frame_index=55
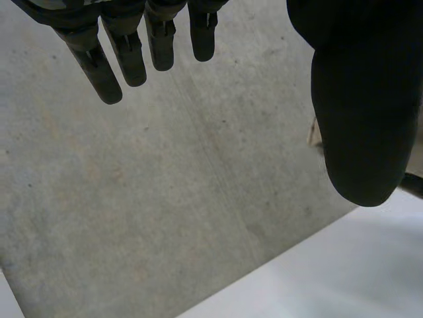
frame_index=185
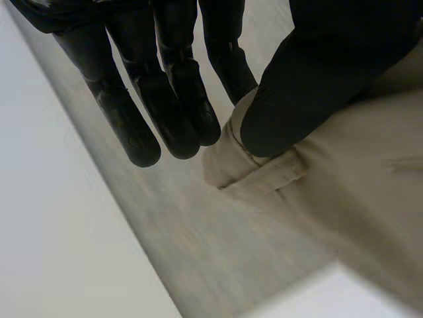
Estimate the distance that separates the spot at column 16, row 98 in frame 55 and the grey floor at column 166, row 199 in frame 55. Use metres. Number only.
0.440
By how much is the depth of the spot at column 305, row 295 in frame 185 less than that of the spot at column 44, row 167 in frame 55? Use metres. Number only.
0.124
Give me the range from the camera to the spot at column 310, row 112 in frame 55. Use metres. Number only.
0.824
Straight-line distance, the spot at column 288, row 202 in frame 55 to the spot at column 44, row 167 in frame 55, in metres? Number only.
0.672
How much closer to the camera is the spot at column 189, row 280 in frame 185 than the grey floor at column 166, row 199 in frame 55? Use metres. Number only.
0.107
